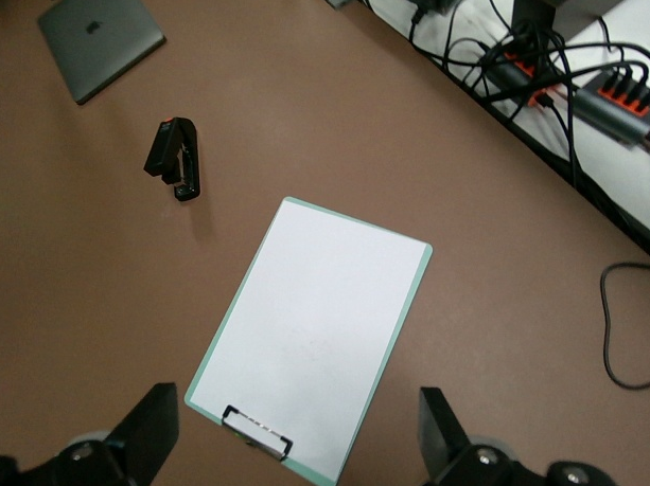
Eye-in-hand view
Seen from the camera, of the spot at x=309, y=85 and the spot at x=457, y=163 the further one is the spot at x=309, y=85.
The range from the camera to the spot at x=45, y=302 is 64.8 cm.
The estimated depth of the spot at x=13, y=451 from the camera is 57.3 cm.
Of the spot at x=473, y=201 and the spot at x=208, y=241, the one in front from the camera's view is the spot at x=473, y=201.
